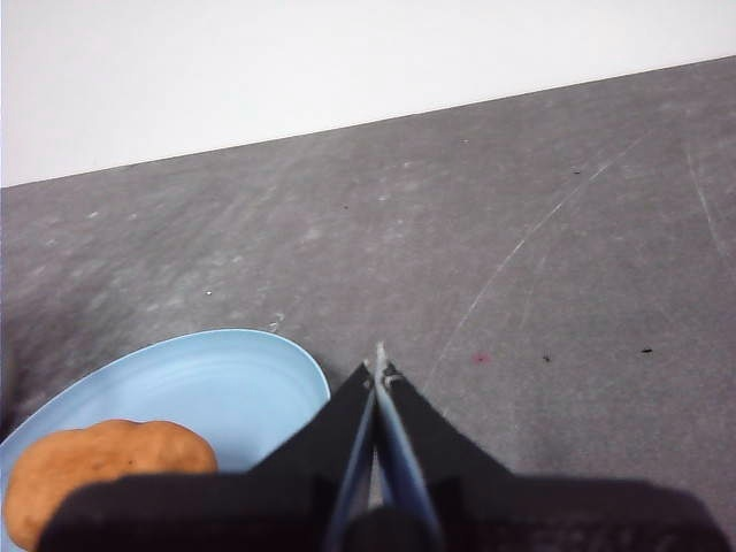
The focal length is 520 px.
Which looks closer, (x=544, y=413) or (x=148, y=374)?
(x=544, y=413)

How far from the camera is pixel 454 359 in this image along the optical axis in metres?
0.311

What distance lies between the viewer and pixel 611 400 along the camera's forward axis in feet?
0.859

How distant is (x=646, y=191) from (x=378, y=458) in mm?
394

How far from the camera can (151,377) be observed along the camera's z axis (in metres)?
0.343

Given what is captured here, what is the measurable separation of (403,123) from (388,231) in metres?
0.316

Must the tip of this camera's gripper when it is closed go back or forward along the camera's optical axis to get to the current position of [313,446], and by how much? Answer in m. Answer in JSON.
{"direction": "back", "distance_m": 0.048}

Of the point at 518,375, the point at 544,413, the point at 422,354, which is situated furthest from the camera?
the point at 422,354

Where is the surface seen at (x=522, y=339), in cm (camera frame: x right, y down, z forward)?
(8.7, 3.9, 31.2)

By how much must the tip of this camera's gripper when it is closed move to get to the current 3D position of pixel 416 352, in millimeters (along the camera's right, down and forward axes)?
(25, 23, 190)

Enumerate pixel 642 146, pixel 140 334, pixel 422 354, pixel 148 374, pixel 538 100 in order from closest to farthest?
pixel 422 354 → pixel 148 374 → pixel 140 334 → pixel 642 146 → pixel 538 100

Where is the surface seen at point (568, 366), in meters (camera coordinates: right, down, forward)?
(0.105, 0.051, 0.286)

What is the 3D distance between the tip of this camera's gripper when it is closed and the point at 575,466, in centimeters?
15.0

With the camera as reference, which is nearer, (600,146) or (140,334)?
(140,334)

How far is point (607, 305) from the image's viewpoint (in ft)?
1.053

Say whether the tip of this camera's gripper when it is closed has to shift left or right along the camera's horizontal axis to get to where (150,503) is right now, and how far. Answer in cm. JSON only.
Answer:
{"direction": "left", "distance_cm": 2.3}

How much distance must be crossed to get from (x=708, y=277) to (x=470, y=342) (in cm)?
15.2

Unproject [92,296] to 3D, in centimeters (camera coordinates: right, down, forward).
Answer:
(-26.4, 2.0, 48.4)

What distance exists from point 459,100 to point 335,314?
0.478 m

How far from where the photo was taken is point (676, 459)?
22.9 cm

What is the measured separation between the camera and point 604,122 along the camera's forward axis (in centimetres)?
56.5

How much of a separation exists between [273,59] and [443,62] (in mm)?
242

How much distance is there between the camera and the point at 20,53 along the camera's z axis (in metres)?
0.785

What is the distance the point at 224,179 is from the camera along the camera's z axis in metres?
0.688

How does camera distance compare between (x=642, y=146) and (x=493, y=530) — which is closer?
(x=493, y=530)

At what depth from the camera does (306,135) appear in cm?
78.2

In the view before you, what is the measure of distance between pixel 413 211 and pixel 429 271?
0.111 m
